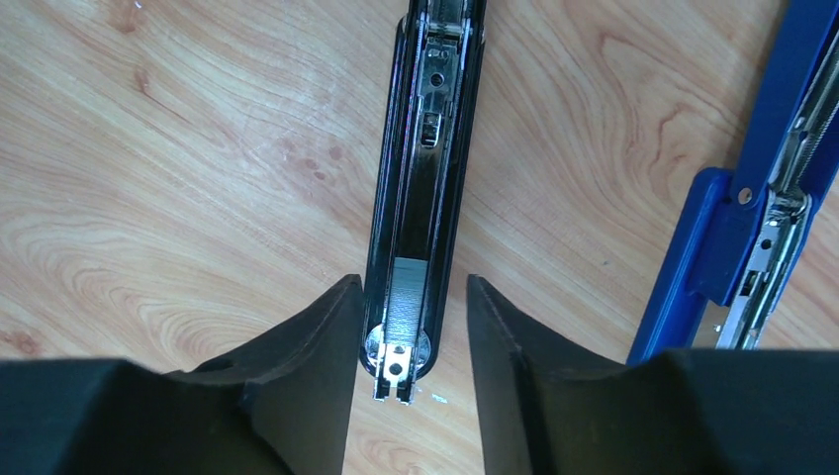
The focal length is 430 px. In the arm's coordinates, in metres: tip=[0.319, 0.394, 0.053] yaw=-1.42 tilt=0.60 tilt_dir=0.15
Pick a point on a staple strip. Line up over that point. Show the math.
Staple strip: pixel (406, 283)
Spot straight below the gripper: (398, 282)
Error right in the picture ≈ 0.003 m
Error up in the picture ≈ 0.000 m
Picture right, in the arm's axes = (cos(yaw), sin(yaw)) = (cos(-1.42), sin(-1.42)) = (0.150, -0.989)
Picture up, in the arm's axes = (-sin(yaw), cos(yaw)) = (0.989, 0.150)
Move = error right × picture right + error up × picture up = 0.003 × (0.150, -0.989) + 0.000 × (0.989, 0.150) = (0.000, -0.003) m
Goal = tip + move = (0.319, 0.394) + (0.000, -0.003) = (0.319, 0.391) m
Distance to move = √(0.000² + (-0.003)²) = 0.003 m
Already lined up (within 0.02 m)? 0.003 < 0.02, so yes
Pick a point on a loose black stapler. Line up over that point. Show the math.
Loose black stapler: pixel (424, 120)
Spot straight below the gripper: (398, 282)
Error right in the picture ≈ 0.010 m
Error up in the picture ≈ 0.056 m
Picture right, in the arm's axes = (cos(yaw), sin(yaw)) = (cos(-1.42), sin(-1.42)) = (0.150, -0.989)
Picture up, in the arm's axes = (-sin(yaw), cos(yaw)) = (0.989, 0.150)
Move = error right × picture right + error up × picture up = 0.010 × (0.150, -0.989) + 0.056 × (0.989, 0.150) = (0.057, -0.001) m
Goal = tip + move = (0.319, 0.394) + (0.057, -0.001) = (0.376, 0.393) m
Distance to move = √(0.057² + (-0.001)²) = 0.057 m
Already lined up (within 0.02 m)? 0.057 ≥ 0.02, so no
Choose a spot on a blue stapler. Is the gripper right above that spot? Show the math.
Blue stapler: pixel (727, 229)
Spot straight below the gripper: (398, 282)
Error right in the picture ≈ 0.124 m
Error up in the picture ≈ 0.016 m
Picture right, in the arm's axes = (cos(yaw), sin(yaw)) = (cos(-1.42), sin(-1.42)) = (0.150, -0.989)
Picture up, in the arm's axes = (-sin(yaw), cos(yaw)) = (0.989, 0.150)
Move = error right × picture right + error up × picture up = 0.124 × (0.150, -0.989) + 0.016 × (0.989, 0.150) = (0.034, -0.120) m
Goal = tip + move = (0.319, 0.394) + (0.034, -0.120) = (0.353, 0.274) m
Distance to move = √(0.034² + (-0.120)²) = 0.125 m
Lined up (within 0.02 m)? 0.125 ≥ 0.02, so no
